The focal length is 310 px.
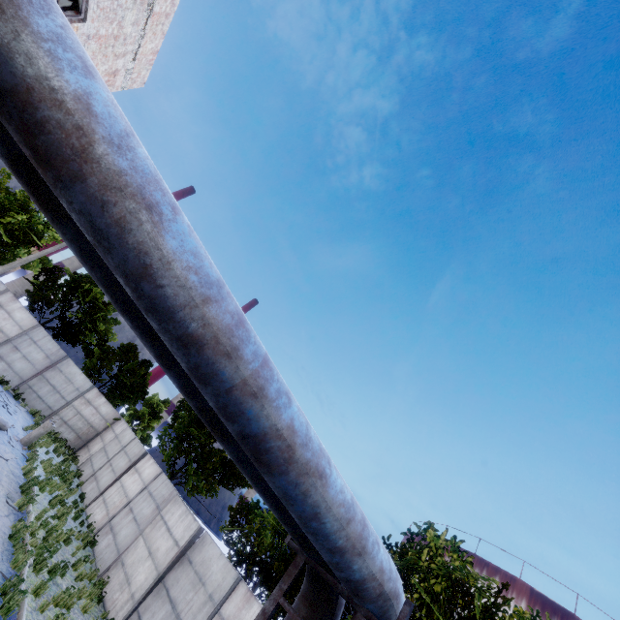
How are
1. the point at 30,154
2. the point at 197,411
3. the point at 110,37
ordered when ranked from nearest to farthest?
the point at 30,154, the point at 197,411, the point at 110,37

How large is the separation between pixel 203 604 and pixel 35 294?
1103 inches

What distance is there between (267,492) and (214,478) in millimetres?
19837

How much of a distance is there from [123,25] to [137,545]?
1867cm

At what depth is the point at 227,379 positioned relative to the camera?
2148mm

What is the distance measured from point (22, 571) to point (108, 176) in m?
12.7

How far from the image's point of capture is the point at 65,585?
9992 millimetres

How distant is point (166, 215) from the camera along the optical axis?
1885 mm

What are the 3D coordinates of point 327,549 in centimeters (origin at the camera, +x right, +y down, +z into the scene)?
(17, 221, 286)

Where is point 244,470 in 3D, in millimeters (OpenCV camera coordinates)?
(-699, 1714, 3314)

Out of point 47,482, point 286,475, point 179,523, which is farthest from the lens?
point 47,482

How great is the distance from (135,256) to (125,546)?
54.2 feet

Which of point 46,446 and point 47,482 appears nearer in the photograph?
point 47,482

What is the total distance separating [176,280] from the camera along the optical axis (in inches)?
75.4

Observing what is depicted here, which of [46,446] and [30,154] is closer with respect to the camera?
[30,154]

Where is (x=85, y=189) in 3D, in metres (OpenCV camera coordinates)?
(-1.21, -0.65, 1.68)

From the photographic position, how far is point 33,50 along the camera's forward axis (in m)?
1.49

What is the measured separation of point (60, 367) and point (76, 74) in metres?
27.7

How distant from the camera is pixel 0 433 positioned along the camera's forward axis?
571 inches

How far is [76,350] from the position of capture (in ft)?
238

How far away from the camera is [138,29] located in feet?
33.1

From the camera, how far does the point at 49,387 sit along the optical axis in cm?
2233
